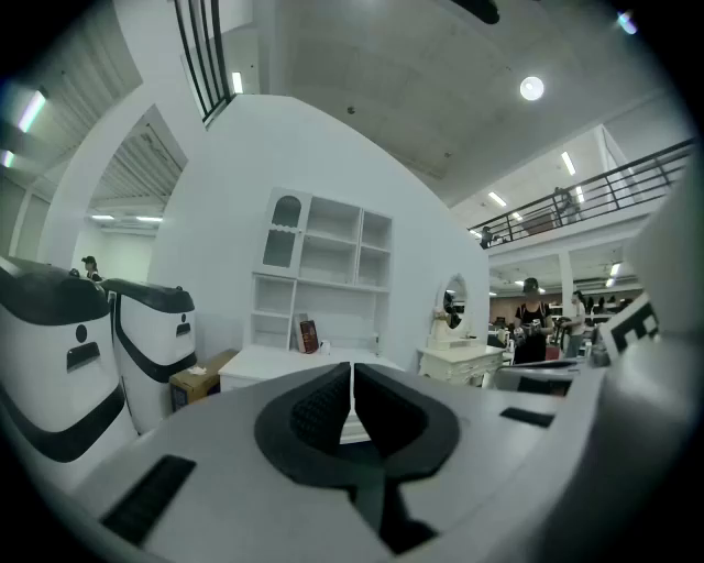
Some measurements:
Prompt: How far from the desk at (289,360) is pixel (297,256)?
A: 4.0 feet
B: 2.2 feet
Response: B

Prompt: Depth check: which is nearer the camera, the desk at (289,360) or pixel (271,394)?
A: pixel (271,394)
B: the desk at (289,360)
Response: A

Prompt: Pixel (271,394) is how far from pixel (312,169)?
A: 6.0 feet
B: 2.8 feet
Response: A

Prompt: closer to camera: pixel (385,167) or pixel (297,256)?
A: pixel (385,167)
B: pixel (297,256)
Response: B

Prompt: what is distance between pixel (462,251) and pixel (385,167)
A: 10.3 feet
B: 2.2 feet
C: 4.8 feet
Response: C

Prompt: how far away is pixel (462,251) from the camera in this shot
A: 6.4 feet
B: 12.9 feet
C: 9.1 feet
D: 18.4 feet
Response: A

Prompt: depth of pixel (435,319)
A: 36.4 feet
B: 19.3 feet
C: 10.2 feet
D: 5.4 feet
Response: D

